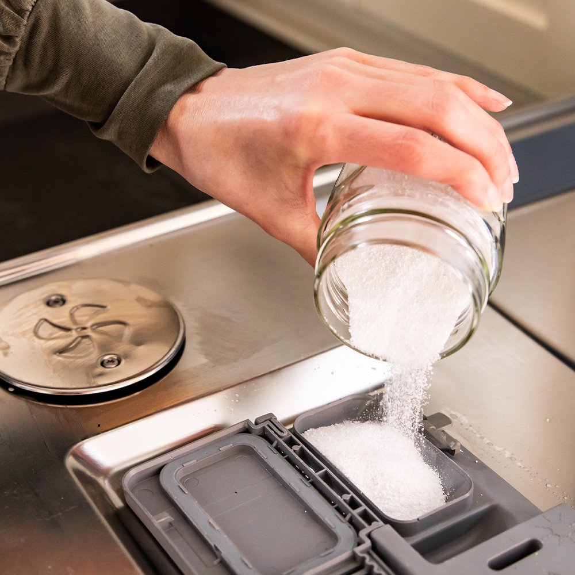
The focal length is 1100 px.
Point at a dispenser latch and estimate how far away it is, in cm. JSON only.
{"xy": [439, 434], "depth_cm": 47.6}
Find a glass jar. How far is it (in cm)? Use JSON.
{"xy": [410, 227], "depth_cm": 40.7}
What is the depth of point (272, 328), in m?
0.549
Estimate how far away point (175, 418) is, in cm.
49.0
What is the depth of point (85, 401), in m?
0.496
